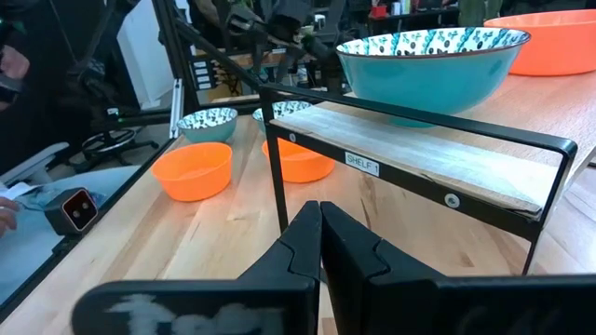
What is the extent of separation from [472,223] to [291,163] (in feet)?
0.769

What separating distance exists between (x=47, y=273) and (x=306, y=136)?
0.342 metres

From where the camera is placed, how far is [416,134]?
0.213m

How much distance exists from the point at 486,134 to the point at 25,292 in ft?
1.446

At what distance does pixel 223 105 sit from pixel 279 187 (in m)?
0.577

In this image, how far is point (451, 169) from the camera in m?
0.169

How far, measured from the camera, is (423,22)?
11.555ft

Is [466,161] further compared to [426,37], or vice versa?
[426,37]

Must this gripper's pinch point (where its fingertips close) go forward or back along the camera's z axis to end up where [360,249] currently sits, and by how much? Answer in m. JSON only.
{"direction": "back", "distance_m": 0.039}

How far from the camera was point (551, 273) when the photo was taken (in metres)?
0.264

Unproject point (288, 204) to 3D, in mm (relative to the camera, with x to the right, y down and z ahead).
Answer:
(-13, 47, 401)

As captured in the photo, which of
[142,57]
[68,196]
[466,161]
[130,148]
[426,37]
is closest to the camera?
[466,161]

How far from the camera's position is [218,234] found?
0.364 m

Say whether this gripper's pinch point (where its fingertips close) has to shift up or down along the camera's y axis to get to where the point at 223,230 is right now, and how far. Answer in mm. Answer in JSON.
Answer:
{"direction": "down", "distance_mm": 57}

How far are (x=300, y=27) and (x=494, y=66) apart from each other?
0.395m

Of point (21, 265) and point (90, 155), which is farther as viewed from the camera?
point (90, 155)

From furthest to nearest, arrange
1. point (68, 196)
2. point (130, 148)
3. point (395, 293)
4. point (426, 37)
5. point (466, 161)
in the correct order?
1. point (130, 148)
2. point (68, 196)
3. point (426, 37)
4. point (466, 161)
5. point (395, 293)

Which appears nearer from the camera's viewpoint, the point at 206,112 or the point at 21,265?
the point at 21,265

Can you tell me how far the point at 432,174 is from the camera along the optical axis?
0.551ft

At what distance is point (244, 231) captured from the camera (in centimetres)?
36.4

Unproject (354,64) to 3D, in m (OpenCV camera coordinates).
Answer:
(0.041, -0.076, 0.221)

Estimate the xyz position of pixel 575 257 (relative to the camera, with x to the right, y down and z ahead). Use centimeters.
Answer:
(25.6, 8.2, 27.6)

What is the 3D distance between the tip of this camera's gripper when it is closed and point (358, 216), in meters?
0.264

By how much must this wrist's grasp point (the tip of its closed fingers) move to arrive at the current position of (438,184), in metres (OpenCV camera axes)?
(0.065, -0.010, 0.053)

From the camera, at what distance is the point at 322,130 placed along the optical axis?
0.241 m

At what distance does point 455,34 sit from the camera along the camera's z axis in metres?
0.254

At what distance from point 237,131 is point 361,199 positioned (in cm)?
36.9
